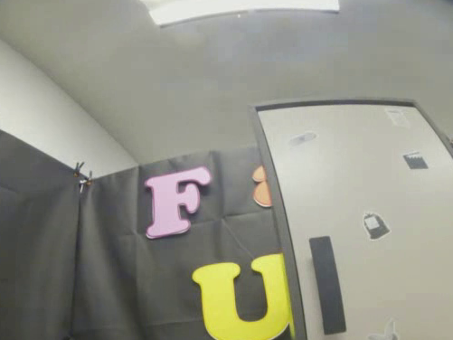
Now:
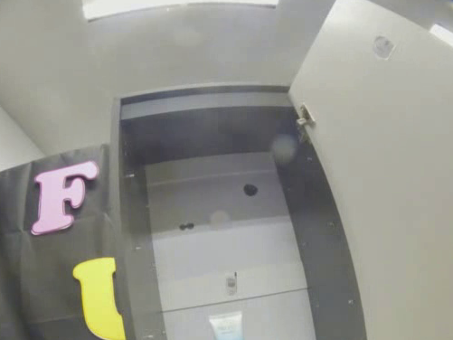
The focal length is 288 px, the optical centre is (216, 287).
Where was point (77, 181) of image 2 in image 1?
[190, 186]
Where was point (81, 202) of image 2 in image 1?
[197, 207]
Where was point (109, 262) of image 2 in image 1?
[232, 267]
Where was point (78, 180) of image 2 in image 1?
[191, 185]
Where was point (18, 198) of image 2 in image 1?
[128, 202]
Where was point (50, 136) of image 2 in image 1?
[143, 144]
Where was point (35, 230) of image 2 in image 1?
[150, 233]
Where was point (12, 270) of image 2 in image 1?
[126, 273]
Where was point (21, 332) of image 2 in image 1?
[135, 333]
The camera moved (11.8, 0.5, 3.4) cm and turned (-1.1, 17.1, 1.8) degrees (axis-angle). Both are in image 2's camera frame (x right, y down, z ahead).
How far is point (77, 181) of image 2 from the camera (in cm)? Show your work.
In image 1: (190, 186)
Lens distortion: too large to triangulate
Depth by eye ≈ 99.2 cm
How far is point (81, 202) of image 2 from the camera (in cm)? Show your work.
In image 1: (197, 207)
Lens distortion: too large to triangulate
Depth by eye ≈ 98.3 cm
